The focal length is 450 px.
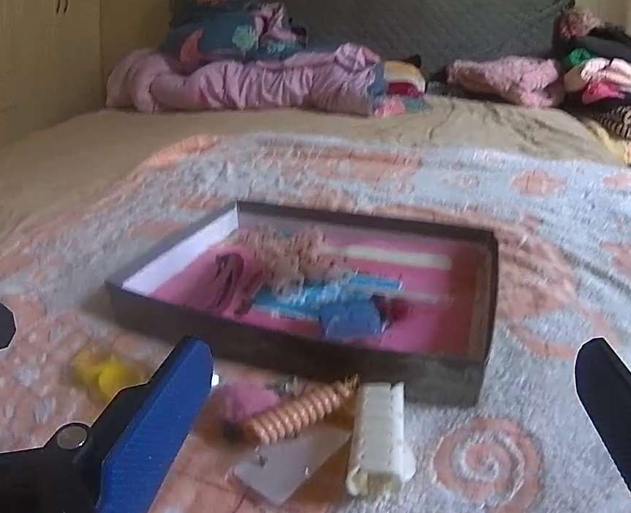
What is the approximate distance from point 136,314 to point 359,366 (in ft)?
0.602

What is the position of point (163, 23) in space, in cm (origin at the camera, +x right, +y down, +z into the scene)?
(-100.8, -140.0, 243.3)

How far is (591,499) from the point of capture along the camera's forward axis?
18.4 cm

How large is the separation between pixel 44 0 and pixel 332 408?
2910 millimetres

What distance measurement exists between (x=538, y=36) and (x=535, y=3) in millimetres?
175

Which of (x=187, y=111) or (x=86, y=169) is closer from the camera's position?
(x=86, y=169)

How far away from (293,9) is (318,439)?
224.1 cm

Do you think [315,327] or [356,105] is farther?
[356,105]

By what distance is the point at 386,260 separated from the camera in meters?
0.452

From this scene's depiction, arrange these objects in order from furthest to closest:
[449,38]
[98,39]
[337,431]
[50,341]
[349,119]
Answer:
[98,39]
[449,38]
[349,119]
[50,341]
[337,431]

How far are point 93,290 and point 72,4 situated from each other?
2823mm

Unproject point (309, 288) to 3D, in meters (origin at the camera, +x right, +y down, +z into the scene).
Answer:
(-0.005, 0.028, 0.399)

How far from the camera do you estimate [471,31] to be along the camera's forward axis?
1.815m

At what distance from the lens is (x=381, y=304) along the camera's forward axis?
0.348 meters

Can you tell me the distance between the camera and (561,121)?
1241 mm

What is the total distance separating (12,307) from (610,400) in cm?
44.8

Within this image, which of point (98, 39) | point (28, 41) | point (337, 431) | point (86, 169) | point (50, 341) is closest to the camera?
point (337, 431)

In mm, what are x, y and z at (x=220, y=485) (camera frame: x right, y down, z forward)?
(-58, 128, 227)

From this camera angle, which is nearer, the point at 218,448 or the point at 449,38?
the point at 218,448

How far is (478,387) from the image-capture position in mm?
255

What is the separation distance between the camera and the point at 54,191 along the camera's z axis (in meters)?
0.725

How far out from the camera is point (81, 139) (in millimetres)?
1179

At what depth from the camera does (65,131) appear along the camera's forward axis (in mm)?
1314
